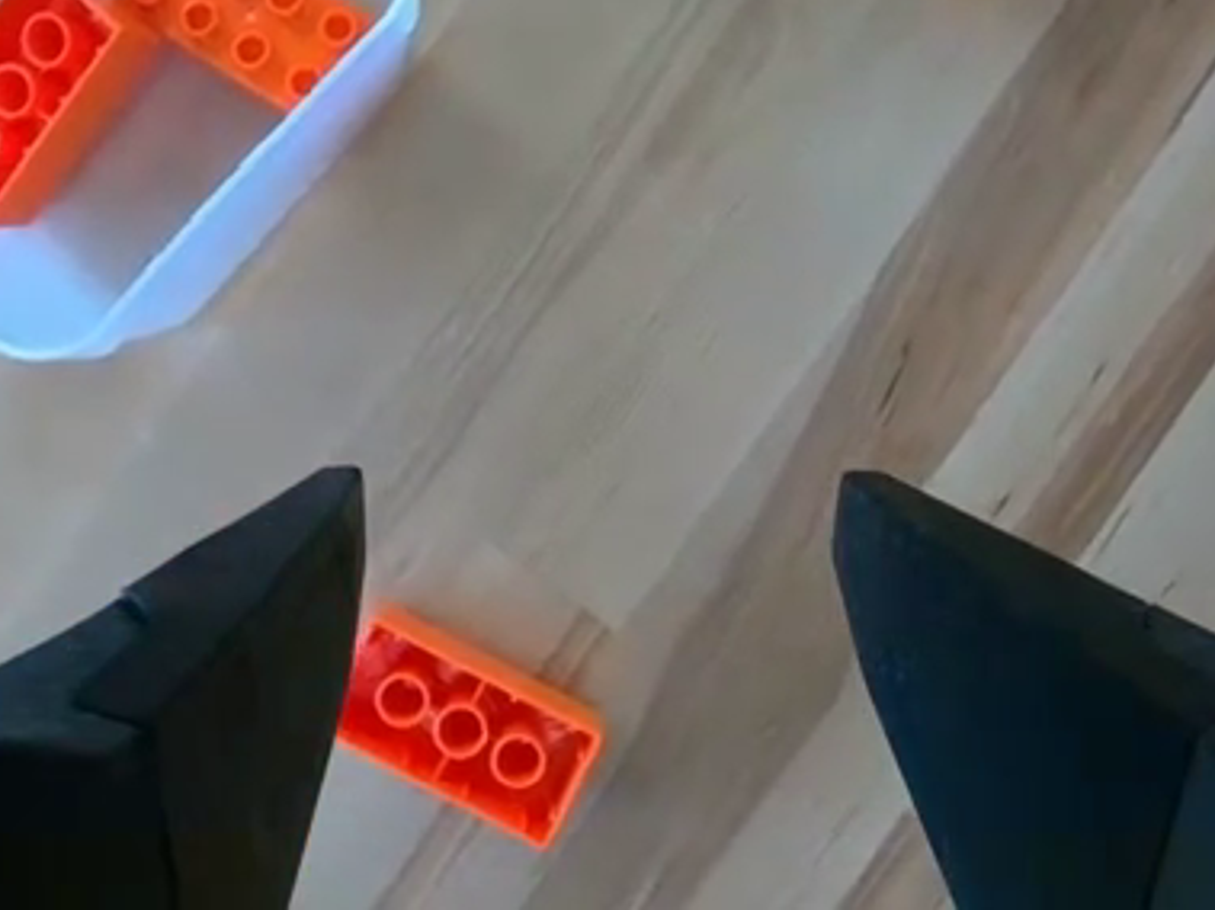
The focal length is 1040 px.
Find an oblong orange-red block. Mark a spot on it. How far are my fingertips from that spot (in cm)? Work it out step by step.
Where the fingertips would meet: pixel (619, 525), depth ≈ 11.0 cm
Oblong orange-red block: pixel (469, 722), depth ≈ 25.9 cm
Ahead = object depth - fingertip depth = 25.9 - 11.0 = 14.9 cm
Right of the fingertips ≈ -2.3 cm
Down from the fingertips ≈ 7.6 cm
Distance = sqrt(ahead^2 + right^2 + down^2) = sqrt(14.9^2 + (-2.3)^2 + 7.6^2) = 16.9 cm
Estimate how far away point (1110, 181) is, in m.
0.280
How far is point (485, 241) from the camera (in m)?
0.282
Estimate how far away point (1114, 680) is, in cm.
6.5
